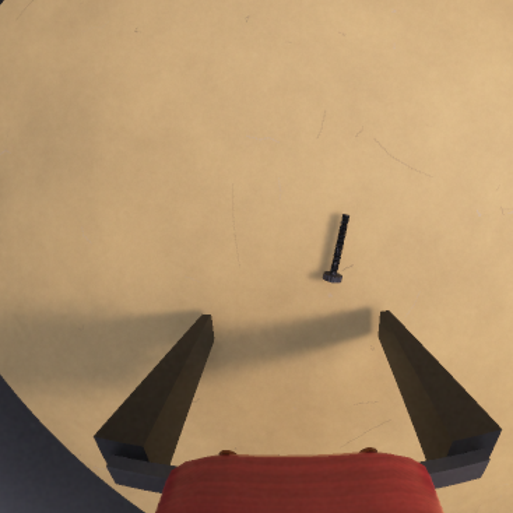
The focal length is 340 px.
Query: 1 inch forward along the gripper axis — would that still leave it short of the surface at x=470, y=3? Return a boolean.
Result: false
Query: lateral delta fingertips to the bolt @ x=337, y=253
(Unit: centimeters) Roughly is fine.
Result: Roughly 2 centimeters to the right for the bolt @ x=337, y=253.
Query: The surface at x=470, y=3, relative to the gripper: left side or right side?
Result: Going by the photo, right.
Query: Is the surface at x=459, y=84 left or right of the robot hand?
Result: Right.
